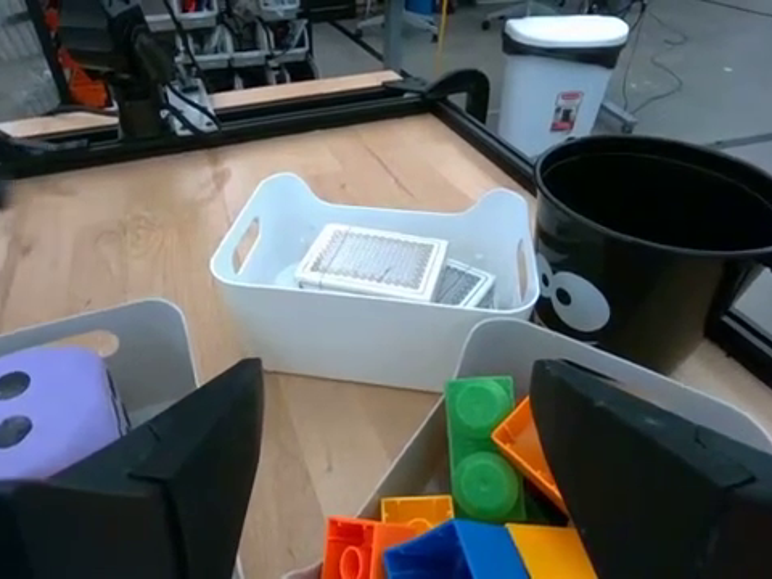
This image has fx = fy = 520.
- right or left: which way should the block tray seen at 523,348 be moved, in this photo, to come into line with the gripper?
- left
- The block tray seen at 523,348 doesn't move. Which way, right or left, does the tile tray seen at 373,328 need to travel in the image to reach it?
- right
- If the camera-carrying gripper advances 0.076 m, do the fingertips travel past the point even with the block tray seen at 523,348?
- no
